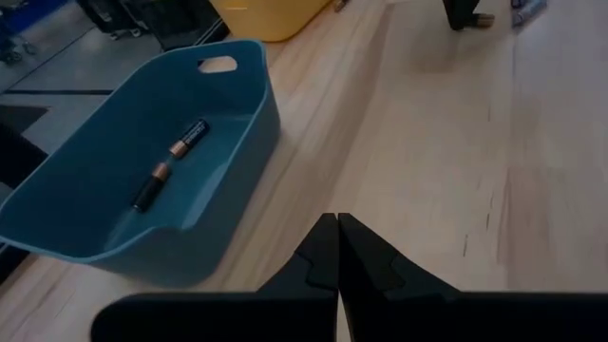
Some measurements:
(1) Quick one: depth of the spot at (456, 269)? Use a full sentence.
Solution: The spot at (456, 269) sits 173 mm from the camera.
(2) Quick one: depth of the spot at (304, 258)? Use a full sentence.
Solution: The spot at (304, 258) sits 71 mm from the camera.
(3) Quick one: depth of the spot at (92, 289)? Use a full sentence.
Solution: The spot at (92, 289) sits 243 mm from the camera.
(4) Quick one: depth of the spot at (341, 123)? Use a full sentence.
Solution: The spot at (341, 123) sits 279 mm from the camera.
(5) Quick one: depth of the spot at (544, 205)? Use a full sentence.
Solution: The spot at (544, 205) sits 180 mm from the camera.
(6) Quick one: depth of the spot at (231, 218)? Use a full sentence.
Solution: The spot at (231, 218) sits 227 mm from the camera.
